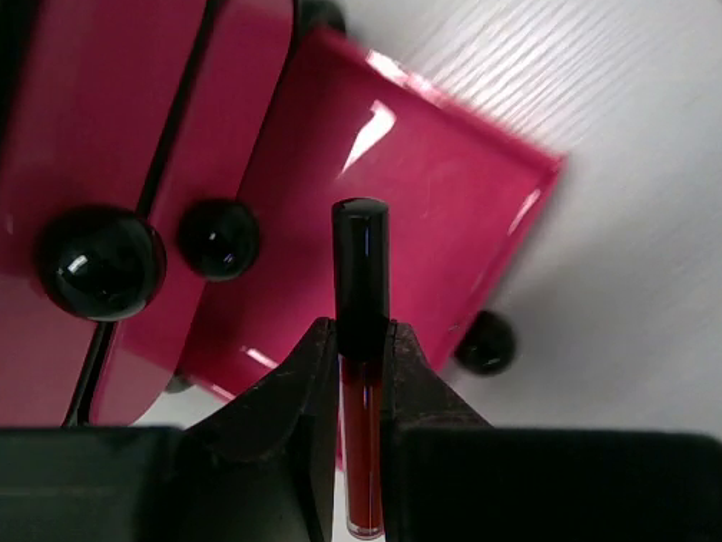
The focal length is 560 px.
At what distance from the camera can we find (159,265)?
0.16 metres

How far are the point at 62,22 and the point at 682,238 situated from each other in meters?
0.25

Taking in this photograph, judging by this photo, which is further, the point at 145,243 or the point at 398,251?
the point at 398,251

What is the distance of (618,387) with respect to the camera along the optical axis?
0.27m

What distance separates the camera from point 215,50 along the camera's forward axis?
0.18 m

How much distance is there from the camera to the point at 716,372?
0.835 feet

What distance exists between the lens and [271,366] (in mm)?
303

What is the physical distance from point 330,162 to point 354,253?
6.13 inches

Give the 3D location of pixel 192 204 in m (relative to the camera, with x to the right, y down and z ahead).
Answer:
(-0.062, -0.024, 0.209)

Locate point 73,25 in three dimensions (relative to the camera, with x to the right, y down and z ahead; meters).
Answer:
(-0.064, -0.055, 0.127)

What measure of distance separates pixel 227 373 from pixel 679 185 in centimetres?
23.7

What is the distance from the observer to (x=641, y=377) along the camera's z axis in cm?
26.4

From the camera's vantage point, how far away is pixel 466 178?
26.4 centimetres

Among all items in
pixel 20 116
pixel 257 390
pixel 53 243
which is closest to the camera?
pixel 257 390

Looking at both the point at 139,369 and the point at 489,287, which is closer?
the point at 139,369

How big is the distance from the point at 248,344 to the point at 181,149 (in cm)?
14.1

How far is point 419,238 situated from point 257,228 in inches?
3.40

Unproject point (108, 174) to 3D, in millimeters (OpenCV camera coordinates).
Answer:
(-71, -27, 160)

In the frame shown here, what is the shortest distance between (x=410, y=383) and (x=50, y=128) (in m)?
0.10

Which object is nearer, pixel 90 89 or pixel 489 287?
pixel 90 89

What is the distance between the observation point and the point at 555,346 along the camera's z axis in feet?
0.90

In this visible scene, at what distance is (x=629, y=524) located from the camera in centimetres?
3.0

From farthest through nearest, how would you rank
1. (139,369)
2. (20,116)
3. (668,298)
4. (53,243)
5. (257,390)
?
(668,298) → (139,369) → (53,243) → (20,116) → (257,390)
